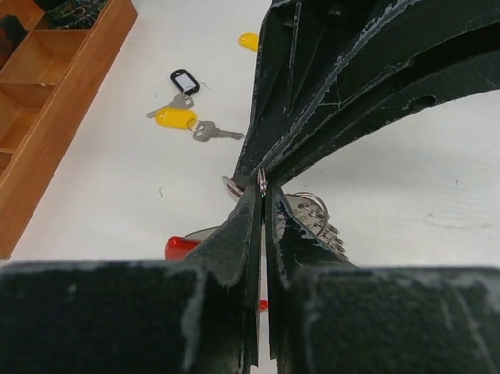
Tell me, which is closer to the gripper's fingertips: the wooden tray near <20, 118> or the yellow key near <169, 116>? The yellow key
Estimate from the photo: is the plain silver key near <205, 131> within 10 cm of the gripper's fingertips in a straight line? Yes or no? No
